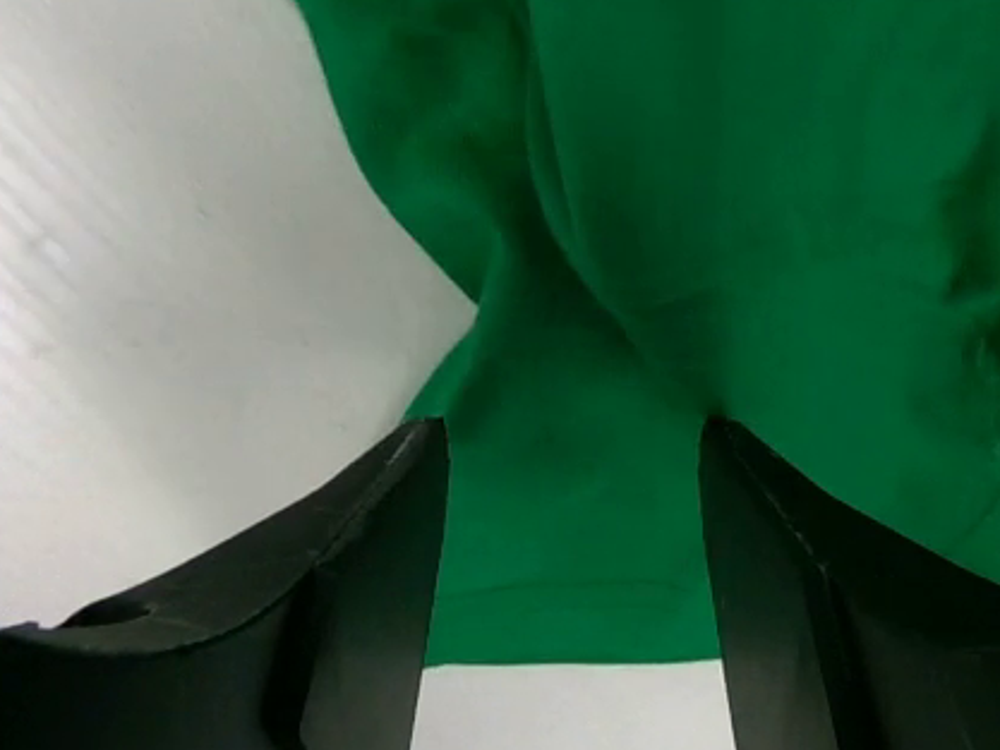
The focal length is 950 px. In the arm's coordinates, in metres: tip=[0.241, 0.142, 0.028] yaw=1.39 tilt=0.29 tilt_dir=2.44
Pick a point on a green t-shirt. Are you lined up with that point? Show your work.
Green t-shirt: at (770, 94)
Spot straight below the gripper: (553, 356)
Gap right in the picture ~ 0.034 m
Gap up in the picture ~ 0.047 m
Picture right, in the arm's axes = (cos(yaw), sin(yaw)) = (cos(1.39), sin(1.39)) = (0.180, 0.984)
Picture up, in the arm's axes = (-sin(yaw), cos(yaw)) = (-0.984, 0.180)
Move = gap right * picture right + gap up * picture up = 0.034 * (0.180, 0.984) + 0.047 * (-0.984, 0.180) = (-0.040, 0.042) m
Goal = tip + move = (0.241, 0.142) + (-0.040, 0.042) = (0.201, 0.184) m
Length of the move = sqrt((-0.040)**2 + 0.042**2) = 0.058 m
Lined up (within 0.02 m)? 0.058 >= 0.02, so no
